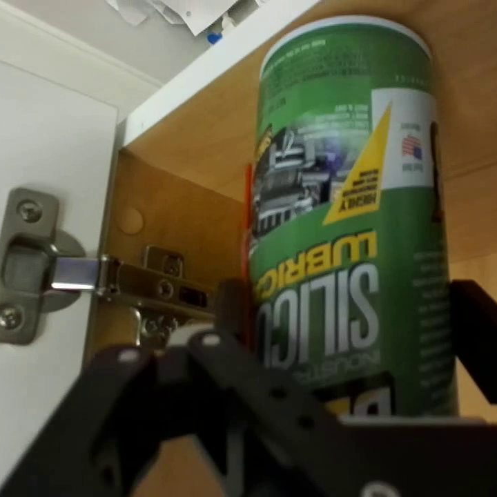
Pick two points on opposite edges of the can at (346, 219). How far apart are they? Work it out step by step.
Real size: about 6.0 cm
Opposite edges: (248, 227), (443, 212)
Apparent size = sqrt((443 - 248)^2 + (227 - 212)^2) = 196 px
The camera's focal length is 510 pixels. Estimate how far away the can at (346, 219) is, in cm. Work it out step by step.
Depth = focal length * real size / apparent size = 510 * 6.0 / 196 = 15.6 cm
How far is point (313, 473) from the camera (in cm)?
7.4
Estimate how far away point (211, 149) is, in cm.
25.4
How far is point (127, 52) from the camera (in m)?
0.695
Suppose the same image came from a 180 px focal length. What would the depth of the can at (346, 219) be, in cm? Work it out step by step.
Depth = focal length * real size / apparent size = 180 * 6.0 / 196 = 5.5 cm
